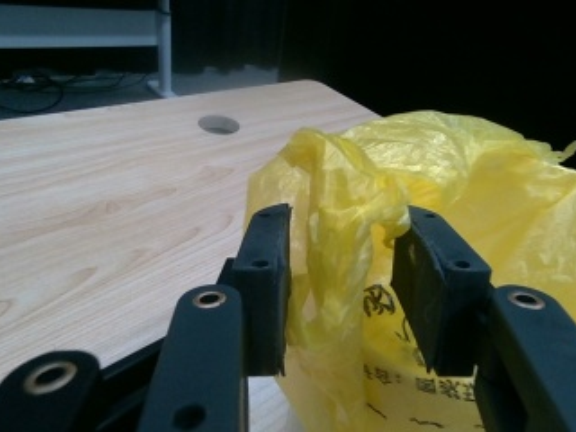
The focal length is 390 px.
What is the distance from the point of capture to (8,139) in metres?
0.38

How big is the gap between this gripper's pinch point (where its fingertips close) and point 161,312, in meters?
0.19

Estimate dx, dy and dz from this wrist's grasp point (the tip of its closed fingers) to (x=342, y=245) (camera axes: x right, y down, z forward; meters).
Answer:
(-0.002, -0.001, -0.024)

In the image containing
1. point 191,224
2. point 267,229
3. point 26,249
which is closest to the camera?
point 267,229

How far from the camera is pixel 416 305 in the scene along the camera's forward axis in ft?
0.28

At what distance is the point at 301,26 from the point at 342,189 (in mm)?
1389

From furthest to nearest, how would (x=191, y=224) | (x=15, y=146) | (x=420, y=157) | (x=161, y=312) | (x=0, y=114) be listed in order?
(x=0, y=114) → (x=15, y=146) → (x=191, y=224) → (x=161, y=312) → (x=420, y=157)

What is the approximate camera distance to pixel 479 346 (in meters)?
0.07

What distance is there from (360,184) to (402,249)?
0.76 inches

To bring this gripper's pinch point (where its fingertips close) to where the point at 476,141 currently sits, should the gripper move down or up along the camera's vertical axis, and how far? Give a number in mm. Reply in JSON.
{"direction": "up", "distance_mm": 41}

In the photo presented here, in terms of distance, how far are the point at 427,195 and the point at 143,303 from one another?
0.667 feet

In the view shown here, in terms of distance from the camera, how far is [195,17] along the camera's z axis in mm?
1994

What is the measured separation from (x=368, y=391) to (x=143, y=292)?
0.20 meters

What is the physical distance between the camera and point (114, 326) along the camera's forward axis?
0.25m

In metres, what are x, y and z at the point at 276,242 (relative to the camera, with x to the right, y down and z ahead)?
(-0.002, 0.006, 0.086)

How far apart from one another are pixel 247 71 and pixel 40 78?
3.596 ft

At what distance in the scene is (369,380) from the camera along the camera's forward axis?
0.10 meters

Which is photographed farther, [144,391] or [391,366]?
[391,366]

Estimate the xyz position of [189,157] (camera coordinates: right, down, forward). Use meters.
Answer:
(-0.101, -0.061, 0.411)

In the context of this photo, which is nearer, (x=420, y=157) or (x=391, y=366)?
(x=391, y=366)

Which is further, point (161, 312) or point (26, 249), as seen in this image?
point (26, 249)

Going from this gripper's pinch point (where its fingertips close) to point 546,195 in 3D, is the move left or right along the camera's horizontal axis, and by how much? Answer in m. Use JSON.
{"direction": "right", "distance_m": 0.102}

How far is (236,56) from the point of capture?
2.29 m

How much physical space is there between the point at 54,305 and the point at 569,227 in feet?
0.95

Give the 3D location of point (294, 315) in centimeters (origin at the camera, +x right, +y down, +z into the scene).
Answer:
(0.2, 2.3, 9.1)

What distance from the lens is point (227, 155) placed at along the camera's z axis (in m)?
0.43

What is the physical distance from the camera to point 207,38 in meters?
2.11
